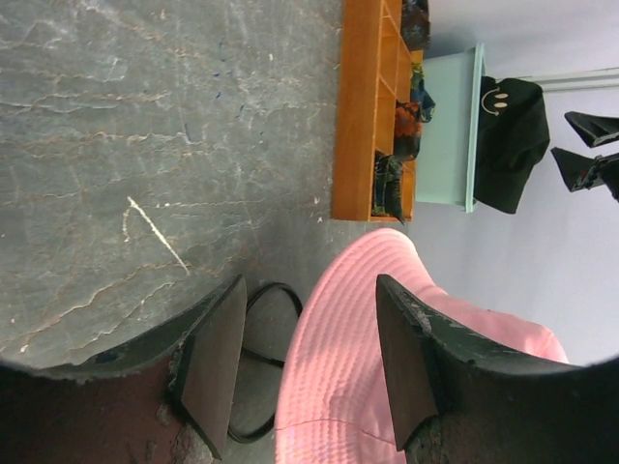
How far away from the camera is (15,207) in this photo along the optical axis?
159 mm

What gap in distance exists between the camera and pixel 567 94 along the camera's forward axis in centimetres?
79.5

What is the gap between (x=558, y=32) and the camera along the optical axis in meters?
0.639

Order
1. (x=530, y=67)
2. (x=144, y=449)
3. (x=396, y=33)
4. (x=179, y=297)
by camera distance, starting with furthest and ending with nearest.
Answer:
1. (x=530, y=67)
2. (x=396, y=33)
3. (x=179, y=297)
4. (x=144, y=449)

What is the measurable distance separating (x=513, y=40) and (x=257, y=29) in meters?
0.582

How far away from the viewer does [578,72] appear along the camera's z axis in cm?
77.0

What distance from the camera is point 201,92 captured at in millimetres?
253

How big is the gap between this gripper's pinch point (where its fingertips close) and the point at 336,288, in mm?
117

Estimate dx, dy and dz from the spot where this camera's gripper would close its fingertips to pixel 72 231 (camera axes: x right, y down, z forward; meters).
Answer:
(-0.116, -0.019, 0.032)

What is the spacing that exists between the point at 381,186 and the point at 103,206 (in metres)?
0.324

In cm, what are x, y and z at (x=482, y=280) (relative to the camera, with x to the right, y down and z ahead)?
(37.8, 11.3, 85.3)

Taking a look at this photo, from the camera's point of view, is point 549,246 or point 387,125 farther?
point 549,246

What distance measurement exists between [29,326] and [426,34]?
54.6 centimetres

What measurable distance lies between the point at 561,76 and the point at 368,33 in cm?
58.4

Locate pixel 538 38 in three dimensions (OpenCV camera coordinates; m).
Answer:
(0.396, -0.343, 0.662)

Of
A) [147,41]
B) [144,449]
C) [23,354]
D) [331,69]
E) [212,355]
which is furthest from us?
[331,69]

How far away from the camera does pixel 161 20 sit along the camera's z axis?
0.717ft

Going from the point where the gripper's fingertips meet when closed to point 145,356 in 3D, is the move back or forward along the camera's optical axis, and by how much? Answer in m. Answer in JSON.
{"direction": "back", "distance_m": 0.075}

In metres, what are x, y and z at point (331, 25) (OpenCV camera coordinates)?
(0.018, -0.234, 0.426)

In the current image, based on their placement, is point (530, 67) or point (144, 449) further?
point (530, 67)

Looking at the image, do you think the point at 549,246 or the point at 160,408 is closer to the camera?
the point at 160,408

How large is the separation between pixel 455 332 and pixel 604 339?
887 mm

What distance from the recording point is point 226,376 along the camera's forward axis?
0.112 m

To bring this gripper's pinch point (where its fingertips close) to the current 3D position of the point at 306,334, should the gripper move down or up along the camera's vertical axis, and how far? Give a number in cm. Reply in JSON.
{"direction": "down", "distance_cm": 4.7}

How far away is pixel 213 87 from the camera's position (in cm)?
26.2

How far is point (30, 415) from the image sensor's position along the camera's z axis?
0.131ft

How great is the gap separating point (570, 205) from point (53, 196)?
0.899m
